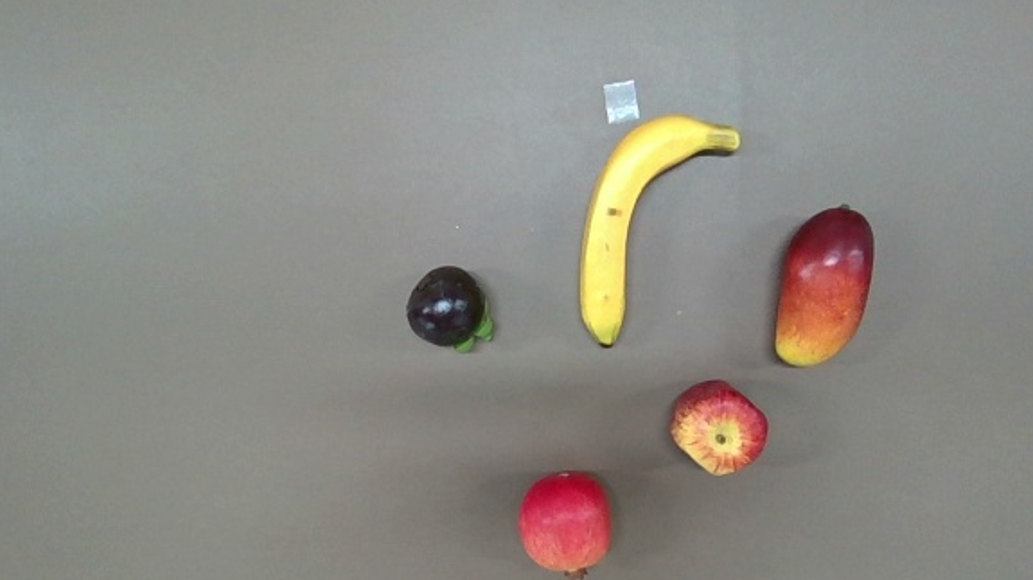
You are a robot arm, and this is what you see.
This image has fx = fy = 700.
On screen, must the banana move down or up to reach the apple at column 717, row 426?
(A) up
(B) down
(B)

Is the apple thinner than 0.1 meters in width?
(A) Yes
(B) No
(A)

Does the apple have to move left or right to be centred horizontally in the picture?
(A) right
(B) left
(B)

